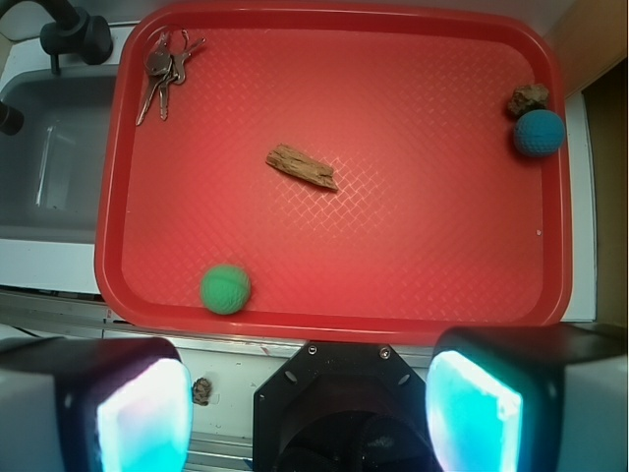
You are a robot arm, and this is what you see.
**Question:** If I'm looking through this camera, how far away is the small rock at (529, 97)?
1) 0.289 metres
2) 0.094 metres
3) 0.137 metres
4) 0.199 metres
**Answer:** 1

**Question:** how far is the blue ball at (538, 133) from the green ball at (227, 289) in real life
1) 0.476 metres
2) 0.310 metres
**Answer:** 2

**Question:** Say the depth of the blue ball at (538, 133).
1) 1.255 metres
2) 0.277 metres
3) 2.670 metres
4) 0.590 metres
**Answer:** 2

**Question:** the depth at the green ball at (227, 289)?
1) 0.135 metres
2) 0.066 metres
3) 0.276 metres
**Answer:** 3

**Question:** I want to know how far the small rock at (529, 97) is from the silver keys at (163, 70).
1) 0.359 metres
2) 0.086 metres
3) 0.735 metres
4) 0.175 metres
**Answer:** 1

**Question:** How much distance separates the camera from the silver keys at (163, 70)?
1) 0.319 metres
2) 2.559 metres
3) 1.278 metres
4) 0.638 metres
**Answer:** 1

**Question:** How far away does the surface at (162, 45) sit from the point where this was shot?
1) 0.325 metres
2) 0.679 metres
**Answer:** 1

